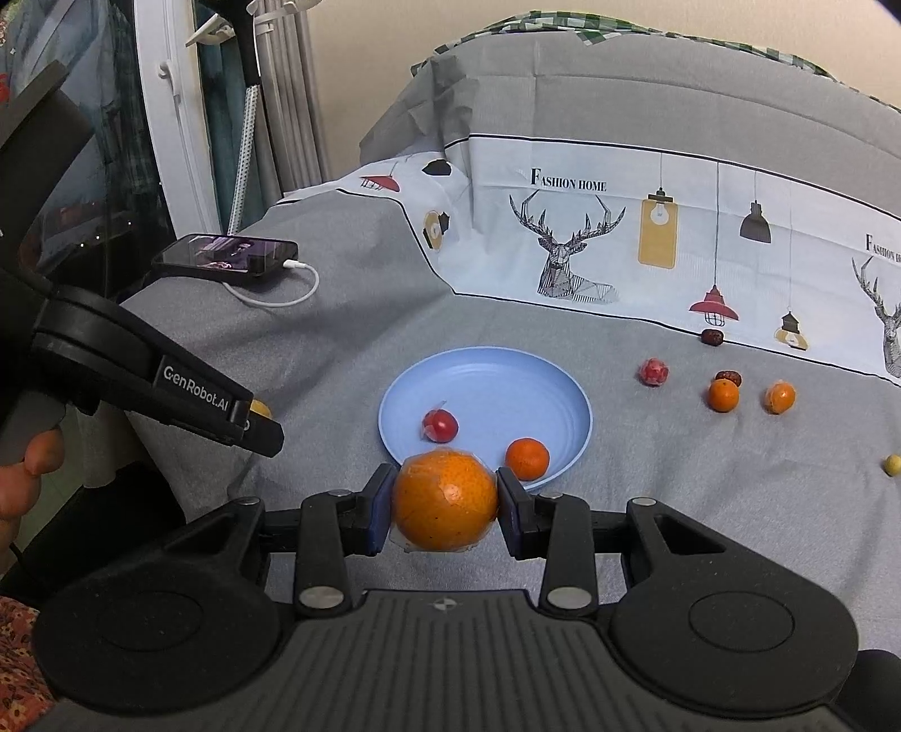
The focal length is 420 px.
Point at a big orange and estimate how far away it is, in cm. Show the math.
Position in the image: (445, 500)
Endpoints: (445, 449), (445, 551)
Apparent size = 551 - 449 = 102 px
Actual size ≈ 3.1 cm
Distance = focal length · actual size / apparent size = 420 · 3.1 / 102 = 12.8 cm
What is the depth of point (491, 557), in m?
0.291
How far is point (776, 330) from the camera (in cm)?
48.2
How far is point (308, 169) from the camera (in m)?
0.951
